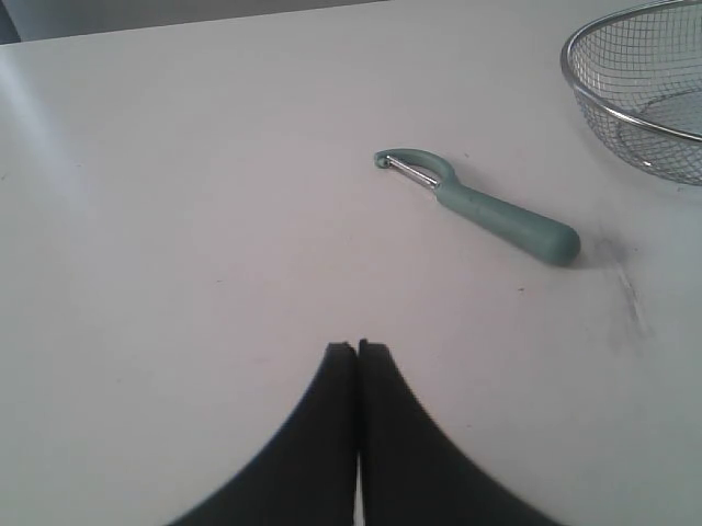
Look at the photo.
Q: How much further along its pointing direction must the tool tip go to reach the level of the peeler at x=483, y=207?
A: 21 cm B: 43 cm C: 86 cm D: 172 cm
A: A
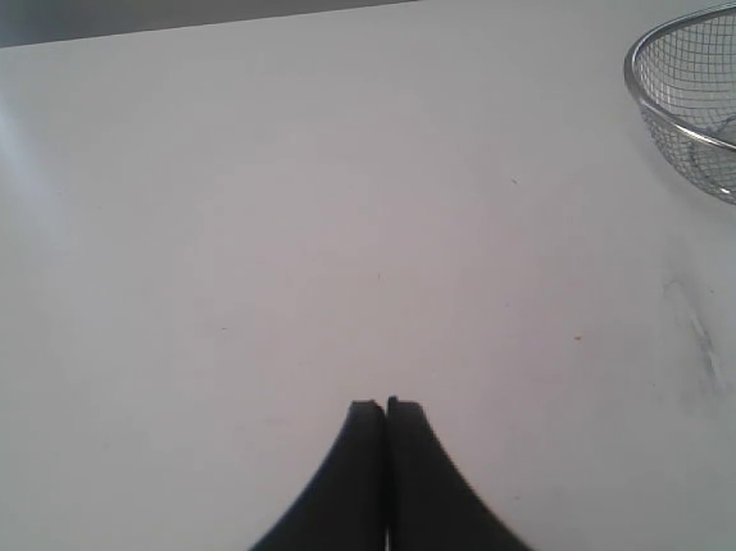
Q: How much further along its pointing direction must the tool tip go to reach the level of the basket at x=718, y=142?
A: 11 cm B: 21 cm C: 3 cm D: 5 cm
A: B
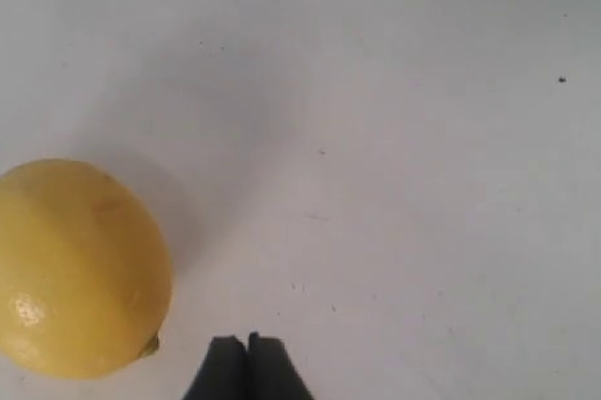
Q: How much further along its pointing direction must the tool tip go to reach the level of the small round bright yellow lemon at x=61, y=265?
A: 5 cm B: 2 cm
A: A
